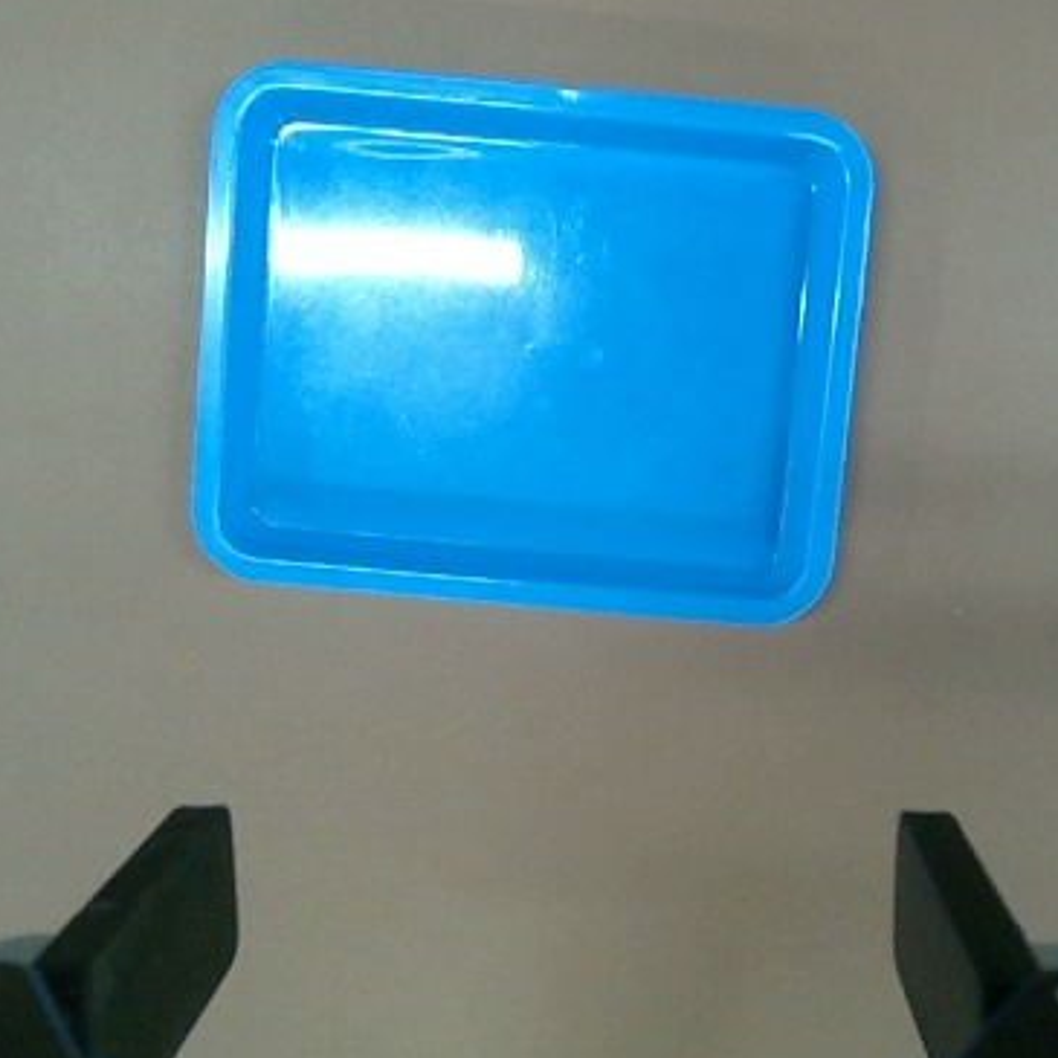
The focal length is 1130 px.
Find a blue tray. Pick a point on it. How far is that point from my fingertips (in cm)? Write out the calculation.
Where the fingertips would meet: at (564, 875), depth ≈ 16.4 cm
Blue tray: at (531, 328), depth ≈ 59.7 cm
Ahead = object depth - fingertip depth = 59.7 - 16.4 = 43.3 cm
Right of the fingertips ≈ -4.5 cm
Down from the fingertips ≈ -12.7 cm
Total distance = √(ahead² + right² + down²) = √(43.3² + (-4.5)² + (-12.7)²) = 45.3 cm
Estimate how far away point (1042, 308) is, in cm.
60.2
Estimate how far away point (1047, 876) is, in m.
0.635
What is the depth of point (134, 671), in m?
0.612
